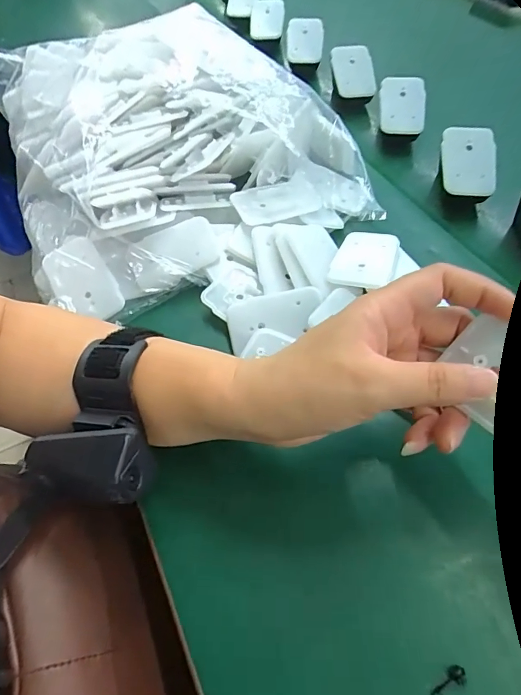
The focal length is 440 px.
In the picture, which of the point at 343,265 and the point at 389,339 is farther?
the point at 343,265

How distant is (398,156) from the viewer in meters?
0.410

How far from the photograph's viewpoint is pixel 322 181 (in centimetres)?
37.7

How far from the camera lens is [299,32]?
0.508 m

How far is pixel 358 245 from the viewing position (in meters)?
0.330

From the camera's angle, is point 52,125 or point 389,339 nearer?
point 389,339

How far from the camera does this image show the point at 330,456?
0.270 m

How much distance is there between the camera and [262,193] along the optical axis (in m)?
0.356

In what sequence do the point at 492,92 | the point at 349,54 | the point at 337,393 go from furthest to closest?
the point at 492,92 → the point at 349,54 → the point at 337,393

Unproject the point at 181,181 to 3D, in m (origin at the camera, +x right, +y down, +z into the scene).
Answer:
(-0.066, -0.139, 0.366)

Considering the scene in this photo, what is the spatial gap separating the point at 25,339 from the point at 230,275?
0.145m

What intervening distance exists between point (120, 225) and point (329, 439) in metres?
0.217

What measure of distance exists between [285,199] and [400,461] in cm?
21.9

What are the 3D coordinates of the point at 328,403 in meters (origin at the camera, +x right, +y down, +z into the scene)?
(0.029, 0.024, 0.188)

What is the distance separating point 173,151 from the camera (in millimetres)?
363

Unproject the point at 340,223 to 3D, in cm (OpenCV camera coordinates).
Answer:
(6.6, -10.3, 36.2)

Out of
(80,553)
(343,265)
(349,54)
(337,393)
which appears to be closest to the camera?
(337,393)

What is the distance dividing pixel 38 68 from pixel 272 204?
0.882 feet

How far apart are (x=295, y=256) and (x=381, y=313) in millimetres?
137

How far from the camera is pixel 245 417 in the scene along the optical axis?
205 millimetres

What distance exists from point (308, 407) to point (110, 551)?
0.172 m

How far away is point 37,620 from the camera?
0.236 meters

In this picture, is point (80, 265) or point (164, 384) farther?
point (80, 265)
